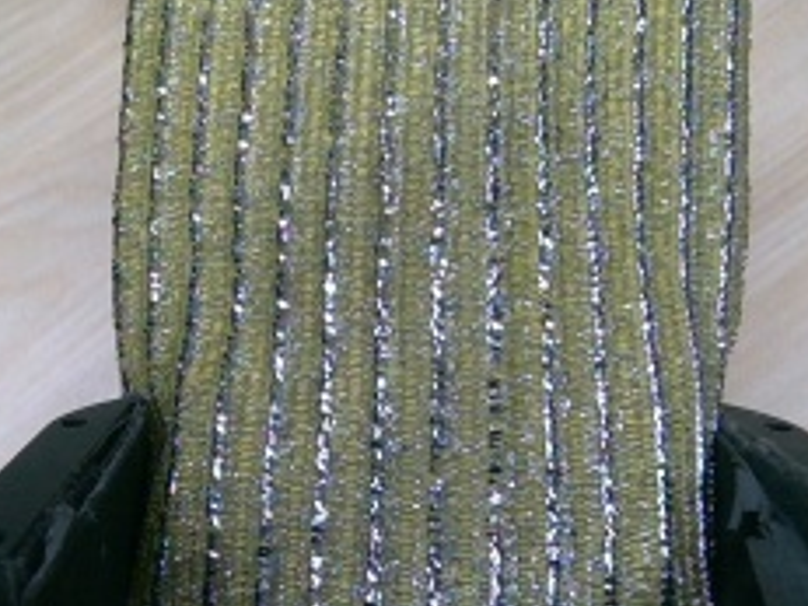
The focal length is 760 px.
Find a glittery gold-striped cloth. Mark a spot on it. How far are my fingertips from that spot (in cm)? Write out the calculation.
Where the fingertips would meet: at (414, 460), depth ≈ 11.4 cm
Glittery gold-striped cloth: at (435, 173), depth ≈ 8.7 cm
Forward = object depth - fingertip depth = 8.7 - 11.4 = -2.7 cm
Right of the fingertips ≈ 0.0 cm
Down from the fingertips ≈ -3.5 cm
Distance = √(forward² + right² + down²) = √((-2.7)² + 0.0² + (-3.5)²) = 4.4 cm
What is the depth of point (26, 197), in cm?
18.9
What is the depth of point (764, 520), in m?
0.080
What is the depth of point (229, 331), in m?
0.089
